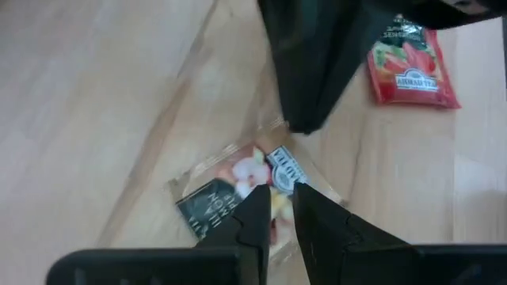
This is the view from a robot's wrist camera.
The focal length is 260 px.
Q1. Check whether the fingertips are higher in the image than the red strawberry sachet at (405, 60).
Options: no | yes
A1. no

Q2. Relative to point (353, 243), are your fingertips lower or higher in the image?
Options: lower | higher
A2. higher

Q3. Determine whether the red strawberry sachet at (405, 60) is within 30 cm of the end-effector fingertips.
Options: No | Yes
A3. Yes

